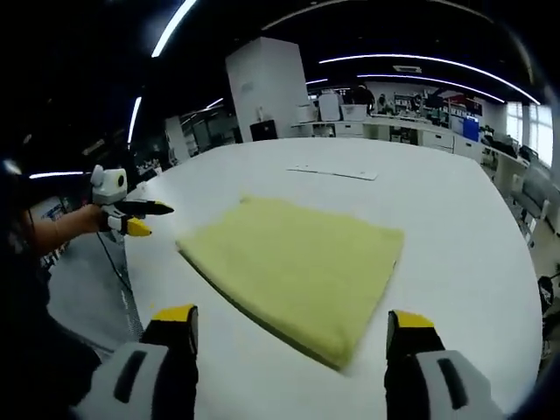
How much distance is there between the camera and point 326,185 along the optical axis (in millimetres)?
460

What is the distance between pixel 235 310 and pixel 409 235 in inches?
11.10

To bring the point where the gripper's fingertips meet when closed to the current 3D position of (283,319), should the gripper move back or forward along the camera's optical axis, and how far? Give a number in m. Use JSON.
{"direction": "forward", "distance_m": 0.053}

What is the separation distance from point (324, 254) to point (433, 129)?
2.41 m

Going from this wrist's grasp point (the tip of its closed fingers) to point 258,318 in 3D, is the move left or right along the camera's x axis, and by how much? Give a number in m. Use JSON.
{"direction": "left", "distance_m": 0.048}

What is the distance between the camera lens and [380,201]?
0.36m

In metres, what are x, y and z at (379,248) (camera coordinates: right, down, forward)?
(0.129, 0.033, 0.243)

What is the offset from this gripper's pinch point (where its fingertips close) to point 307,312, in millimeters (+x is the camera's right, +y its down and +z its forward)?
(8, 38, 54)

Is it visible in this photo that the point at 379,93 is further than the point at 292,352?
Yes

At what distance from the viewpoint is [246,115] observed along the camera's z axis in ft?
9.15

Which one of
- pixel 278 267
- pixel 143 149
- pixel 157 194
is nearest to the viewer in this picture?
pixel 278 267

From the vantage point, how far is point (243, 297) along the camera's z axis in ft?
0.72

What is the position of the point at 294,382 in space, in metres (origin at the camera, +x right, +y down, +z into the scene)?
(0.004, 0.147, 0.126)

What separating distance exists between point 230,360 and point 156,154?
645.6cm

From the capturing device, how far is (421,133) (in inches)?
61.28

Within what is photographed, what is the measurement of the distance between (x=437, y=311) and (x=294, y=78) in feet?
12.07

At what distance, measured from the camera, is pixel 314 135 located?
294.0cm

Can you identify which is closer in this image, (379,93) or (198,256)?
(198,256)

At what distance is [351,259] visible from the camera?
23.8 centimetres

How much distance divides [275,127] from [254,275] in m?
2.92

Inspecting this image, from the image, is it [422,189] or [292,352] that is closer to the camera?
[292,352]

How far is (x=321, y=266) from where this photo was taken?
0.24 metres

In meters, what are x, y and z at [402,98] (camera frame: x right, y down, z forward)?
(3.599, -4.079, 4.062)

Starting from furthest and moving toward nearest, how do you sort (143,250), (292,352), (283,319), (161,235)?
(161,235), (143,250), (283,319), (292,352)

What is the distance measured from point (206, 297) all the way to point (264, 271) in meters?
0.09

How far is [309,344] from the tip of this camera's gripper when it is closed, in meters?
0.07

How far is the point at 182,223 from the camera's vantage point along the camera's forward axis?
429 millimetres
